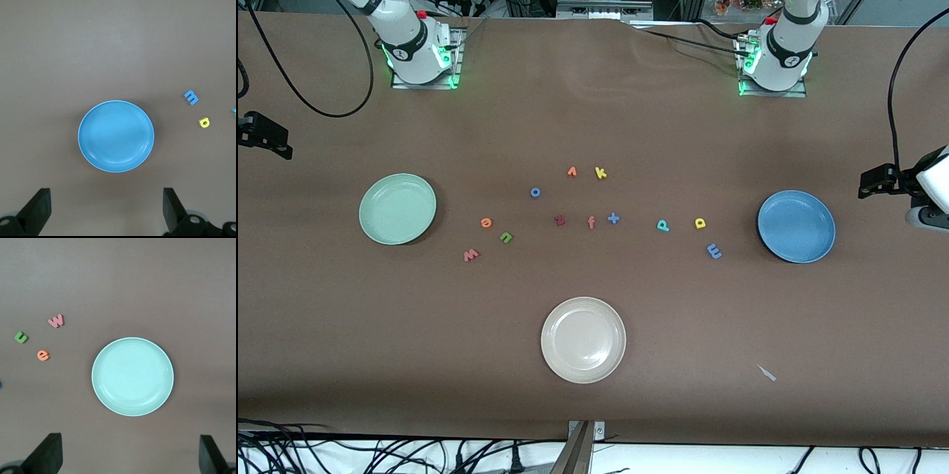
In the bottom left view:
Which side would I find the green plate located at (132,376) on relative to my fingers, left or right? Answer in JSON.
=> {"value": "left"}
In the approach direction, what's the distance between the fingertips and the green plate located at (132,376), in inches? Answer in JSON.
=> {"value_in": 16.4}
